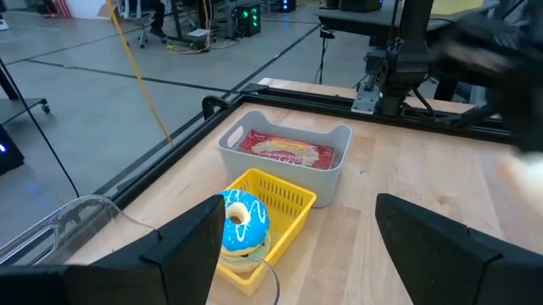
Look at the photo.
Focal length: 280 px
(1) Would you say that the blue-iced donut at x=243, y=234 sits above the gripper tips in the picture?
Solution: no
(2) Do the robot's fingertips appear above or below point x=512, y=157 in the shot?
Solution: below
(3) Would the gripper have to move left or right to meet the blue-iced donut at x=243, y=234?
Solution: left
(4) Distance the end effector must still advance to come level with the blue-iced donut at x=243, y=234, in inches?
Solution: about 6.4 in
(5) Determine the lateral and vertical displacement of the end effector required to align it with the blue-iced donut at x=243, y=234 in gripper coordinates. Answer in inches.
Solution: left 1.7 in and down 5.2 in
